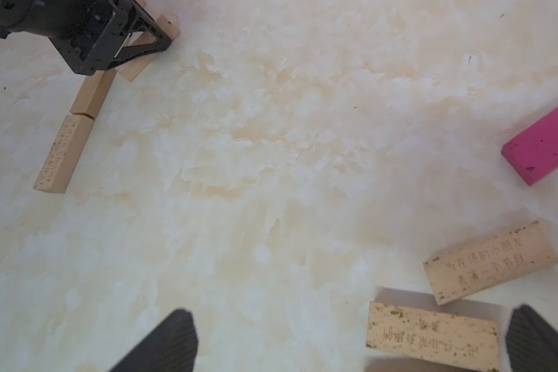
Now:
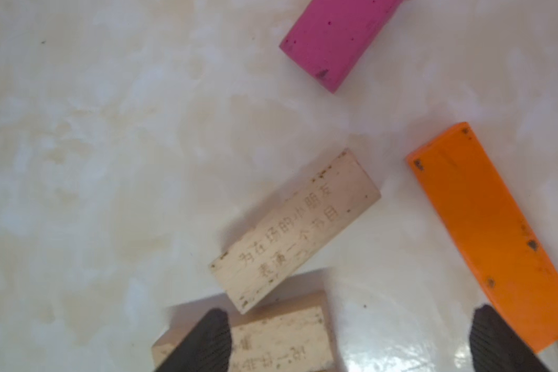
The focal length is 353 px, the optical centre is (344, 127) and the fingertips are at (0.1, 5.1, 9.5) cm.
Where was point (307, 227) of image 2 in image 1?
[499, 262]
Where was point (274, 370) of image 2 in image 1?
[451, 355]
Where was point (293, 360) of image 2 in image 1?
[467, 355]
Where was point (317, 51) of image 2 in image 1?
[528, 154]
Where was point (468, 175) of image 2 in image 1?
out of view
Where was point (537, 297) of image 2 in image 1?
out of view
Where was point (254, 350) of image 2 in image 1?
[440, 334]
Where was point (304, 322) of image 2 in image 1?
[482, 329]
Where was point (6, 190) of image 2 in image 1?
[306, 177]
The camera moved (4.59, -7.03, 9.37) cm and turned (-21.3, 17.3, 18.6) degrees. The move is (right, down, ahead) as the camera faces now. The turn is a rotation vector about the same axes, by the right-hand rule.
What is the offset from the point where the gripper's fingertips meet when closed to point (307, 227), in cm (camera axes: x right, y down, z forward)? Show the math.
In image 1: (499, 262)
Lens distortion: small
With the camera's turn undone = (499, 262) rotated by (21.3, -17.3, -18.6) degrees = (390, 88)
Shift in y = 88 - 227 = -139 px
Pixels from centre = 88 - 127 = -39 px
Depth = (focal length × move down - pixels from centre × move ahead) / shift = (353 × (-7.03) - (-39) × 9.37) / (-139) = (-2481.59 - (-365.43)) / (-139) = -2116.16 / (-139) = 15.2 cm
Right of the camera ≈ -1.6 cm
Down from the camera ≈ 4.0 cm
Offset = (right, down, depth) - fingertips = (-1.6, 4.0, 15.2) - (0.1, 5.1, 9.5) = (-1.7, -1.1, 5.7) cm
Between the fingers? no
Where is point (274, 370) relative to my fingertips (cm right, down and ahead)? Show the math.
In image 1: (451, 355)
Lens distortion: small
With the camera's turn undone = (451, 355) rotated by (21.3, -17.3, -18.6) degrees = (371, 172)
Shift in y = 172 - 370 = -198 px
Pixels from centre = 172 - 127 = 45 px
Depth = (focal length × move down - pixels from centre × move ahead) / shift = (353 × (-7.03) - 45 × 9.37) / (-198) = (-2481.59 - 421.65) / (-198) = -2903.24 / (-198) = 14.7 cm
Right of the camera ≈ -2.9 cm
Down from the camera ≈ 9.5 cm
Offset = (right, down, depth) - fingertips = (-2.9, 9.5, 14.7) - (0.1, 5.1, 9.5) = (-3.0, 4.4, 5.2) cm
Between the fingers? no
